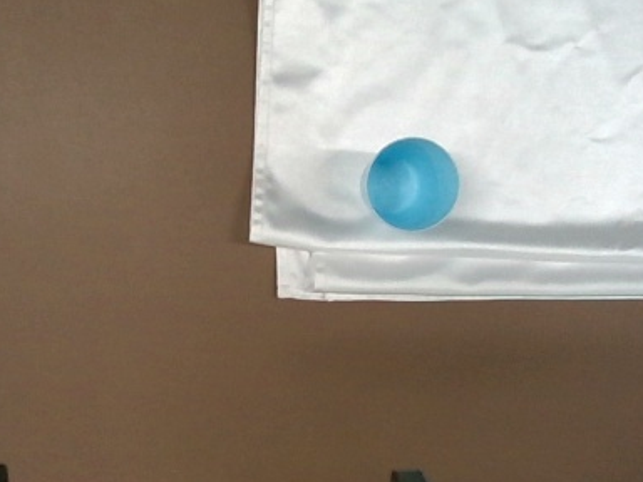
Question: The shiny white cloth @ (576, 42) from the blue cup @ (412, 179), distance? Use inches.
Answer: Around 8.4 inches, point to point.

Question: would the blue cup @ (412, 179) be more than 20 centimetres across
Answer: No.

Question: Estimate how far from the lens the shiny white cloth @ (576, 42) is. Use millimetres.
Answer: That's 586 millimetres.

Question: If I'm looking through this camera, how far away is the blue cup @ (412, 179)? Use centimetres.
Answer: Close to 54.3 centimetres.

